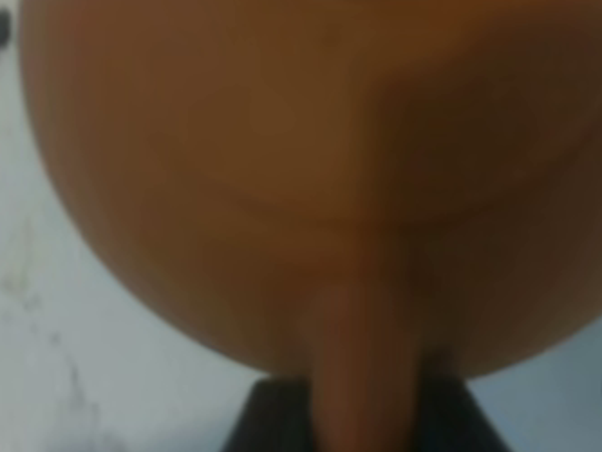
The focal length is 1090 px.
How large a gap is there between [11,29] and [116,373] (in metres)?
0.074

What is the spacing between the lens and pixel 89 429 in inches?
8.55

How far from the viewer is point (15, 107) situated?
225 millimetres

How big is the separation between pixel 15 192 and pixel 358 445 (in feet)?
0.456

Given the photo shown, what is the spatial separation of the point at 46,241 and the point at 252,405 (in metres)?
0.121

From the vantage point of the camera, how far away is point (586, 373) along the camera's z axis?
240mm

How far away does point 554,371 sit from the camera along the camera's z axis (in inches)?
9.39

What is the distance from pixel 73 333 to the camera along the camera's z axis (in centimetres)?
22.0

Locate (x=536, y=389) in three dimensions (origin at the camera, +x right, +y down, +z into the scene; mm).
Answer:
(50, 35, 237)

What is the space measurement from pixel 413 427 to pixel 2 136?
14.4 centimetres

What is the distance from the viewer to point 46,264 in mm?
221

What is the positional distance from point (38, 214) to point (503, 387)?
0.104 metres

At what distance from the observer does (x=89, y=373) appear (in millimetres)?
219

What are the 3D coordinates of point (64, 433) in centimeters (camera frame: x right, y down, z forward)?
(-4.6, 4.0, 21.6)

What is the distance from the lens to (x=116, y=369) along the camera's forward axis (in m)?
0.220

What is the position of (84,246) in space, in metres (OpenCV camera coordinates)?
(-0.044, 0.004, 0.223)

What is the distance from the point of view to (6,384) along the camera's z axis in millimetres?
215
